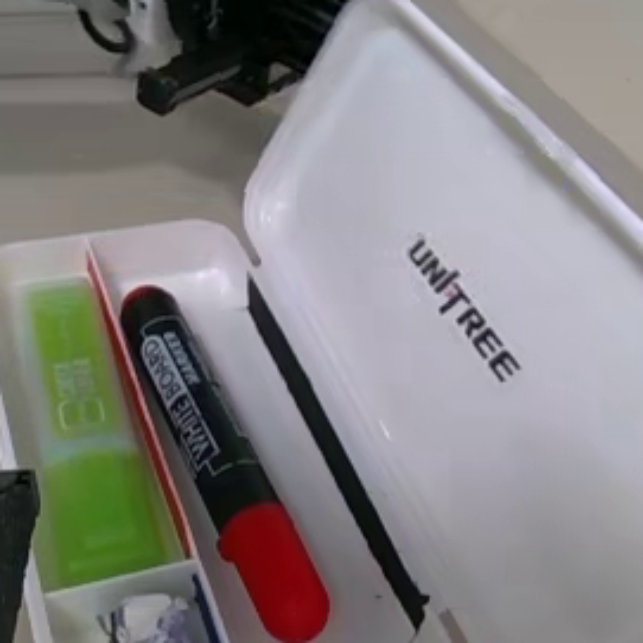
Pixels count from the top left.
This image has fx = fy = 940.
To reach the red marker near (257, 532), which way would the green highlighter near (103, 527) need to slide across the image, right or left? right
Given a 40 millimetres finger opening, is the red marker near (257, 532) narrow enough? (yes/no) yes
